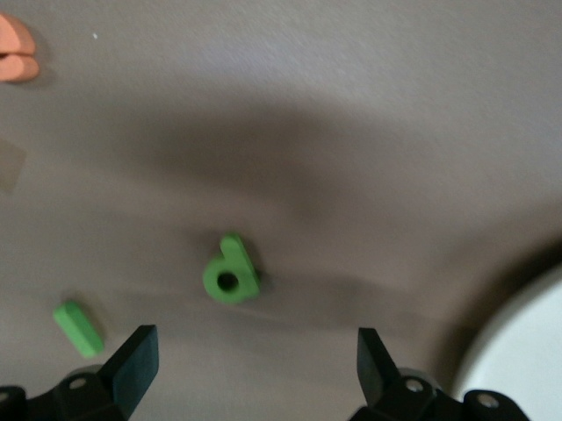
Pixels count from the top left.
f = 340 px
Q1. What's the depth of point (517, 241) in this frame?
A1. ~162 mm

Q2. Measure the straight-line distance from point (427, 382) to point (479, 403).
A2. ~14 mm

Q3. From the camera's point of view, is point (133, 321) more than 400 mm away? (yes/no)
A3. no

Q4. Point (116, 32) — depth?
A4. ~134 mm

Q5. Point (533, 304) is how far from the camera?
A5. ~145 mm

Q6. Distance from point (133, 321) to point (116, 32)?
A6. ~137 mm

